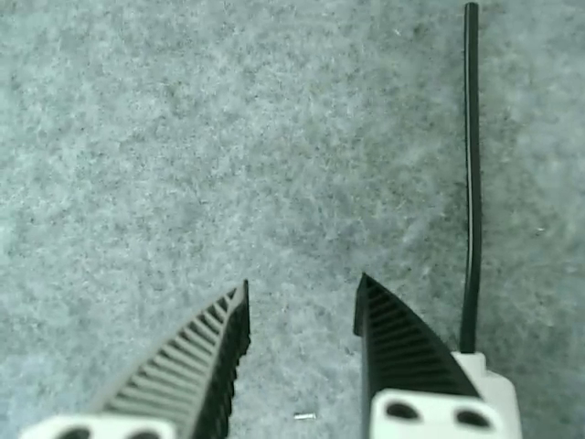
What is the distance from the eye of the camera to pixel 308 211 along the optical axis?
165mm

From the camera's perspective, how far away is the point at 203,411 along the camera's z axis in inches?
3.08

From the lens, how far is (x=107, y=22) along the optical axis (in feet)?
0.577

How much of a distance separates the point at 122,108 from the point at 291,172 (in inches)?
2.99

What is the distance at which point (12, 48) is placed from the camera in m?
0.179

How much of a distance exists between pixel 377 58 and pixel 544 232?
0.094 metres

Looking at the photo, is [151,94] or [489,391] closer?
[489,391]

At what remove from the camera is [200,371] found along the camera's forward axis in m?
0.087

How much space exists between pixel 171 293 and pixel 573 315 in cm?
15.7

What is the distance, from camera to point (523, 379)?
0.517ft

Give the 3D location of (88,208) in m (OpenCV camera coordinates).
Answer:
(-0.084, -0.005, 0.173)

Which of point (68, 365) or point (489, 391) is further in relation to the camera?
point (68, 365)

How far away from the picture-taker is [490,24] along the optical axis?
16.4 cm

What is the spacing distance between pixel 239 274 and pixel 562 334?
4.97 inches

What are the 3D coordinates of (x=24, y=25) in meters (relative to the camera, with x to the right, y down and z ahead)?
(-0.116, -0.085, 0.179)

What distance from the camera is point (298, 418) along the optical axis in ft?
0.534

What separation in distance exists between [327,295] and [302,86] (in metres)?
0.085

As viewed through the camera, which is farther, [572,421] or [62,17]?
[62,17]

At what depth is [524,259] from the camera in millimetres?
159

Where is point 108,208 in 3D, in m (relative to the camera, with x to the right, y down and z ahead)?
(-0.076, -0.005, 0.172)

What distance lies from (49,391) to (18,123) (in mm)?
114
